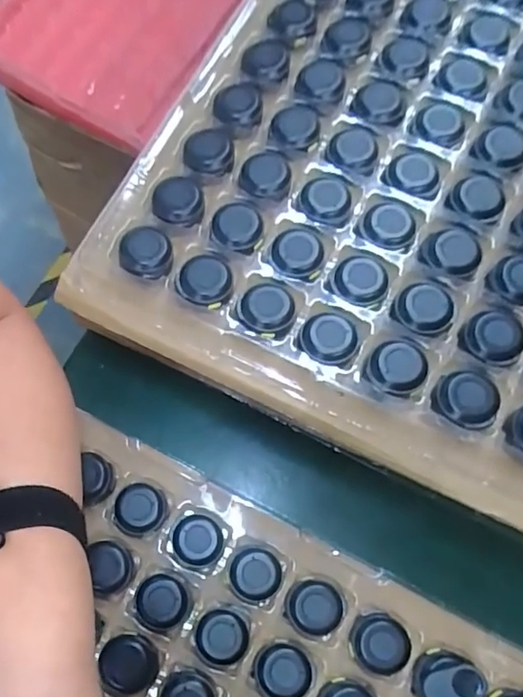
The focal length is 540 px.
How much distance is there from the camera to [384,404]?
28.1 centimetres

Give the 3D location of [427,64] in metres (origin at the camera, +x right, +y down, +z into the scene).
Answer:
(0.092, -0.160, 0.370)

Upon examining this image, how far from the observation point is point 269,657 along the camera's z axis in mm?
264

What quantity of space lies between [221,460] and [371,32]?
0.277 m

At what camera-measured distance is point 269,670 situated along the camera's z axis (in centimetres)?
26.1

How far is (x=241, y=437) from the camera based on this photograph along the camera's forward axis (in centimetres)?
33.0

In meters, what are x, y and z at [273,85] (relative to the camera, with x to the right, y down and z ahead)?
(0.002, -0.152, 0.361)

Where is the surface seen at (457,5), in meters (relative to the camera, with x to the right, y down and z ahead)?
(0.113, -0.202, 0.394)

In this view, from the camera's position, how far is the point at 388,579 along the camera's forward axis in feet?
0.972

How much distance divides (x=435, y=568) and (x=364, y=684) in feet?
0.248

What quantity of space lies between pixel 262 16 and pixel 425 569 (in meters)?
0.348

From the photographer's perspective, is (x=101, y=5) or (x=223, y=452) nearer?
(x=223, y=452)

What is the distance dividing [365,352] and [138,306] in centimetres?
12.1

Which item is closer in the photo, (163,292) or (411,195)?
(163,292)

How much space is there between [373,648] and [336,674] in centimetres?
2.3

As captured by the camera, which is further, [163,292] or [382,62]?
[382,62]

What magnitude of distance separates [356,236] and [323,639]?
21.6cm

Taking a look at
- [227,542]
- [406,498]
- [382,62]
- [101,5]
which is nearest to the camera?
[227,542]

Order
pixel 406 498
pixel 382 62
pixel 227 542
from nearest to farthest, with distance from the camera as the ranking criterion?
pixel 227 542
pixel 406 498
pixel 382 62

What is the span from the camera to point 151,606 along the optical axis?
269 mm

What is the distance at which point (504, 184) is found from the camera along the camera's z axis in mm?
340

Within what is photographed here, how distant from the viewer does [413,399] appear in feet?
0.926

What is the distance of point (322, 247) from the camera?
31.5 cm
